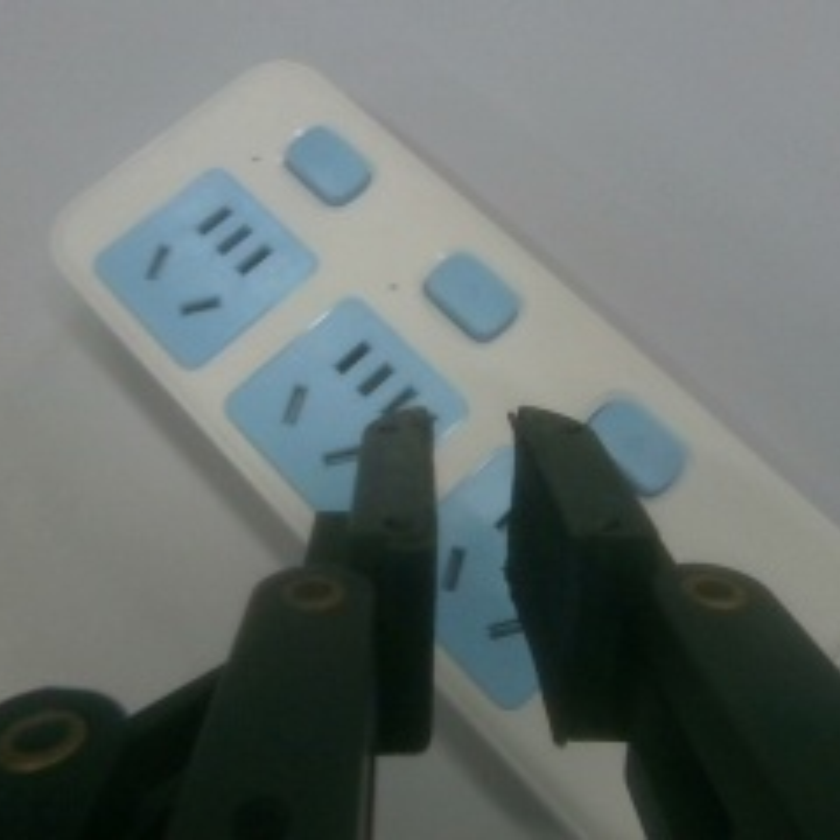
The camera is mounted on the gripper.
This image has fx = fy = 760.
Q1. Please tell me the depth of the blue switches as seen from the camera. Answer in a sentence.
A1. The distance from the camera to the blue switches is 14.7 cm.

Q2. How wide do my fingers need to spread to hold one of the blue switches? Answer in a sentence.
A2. From the image, the width of one of the blue switches is estimated at 1.3 cm.

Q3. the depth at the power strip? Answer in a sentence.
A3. The distance from the camera to the power strip is 14.6 cm.

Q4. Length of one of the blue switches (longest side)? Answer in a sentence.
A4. A ruler laid along the blue switches would read about 1.9 cm.

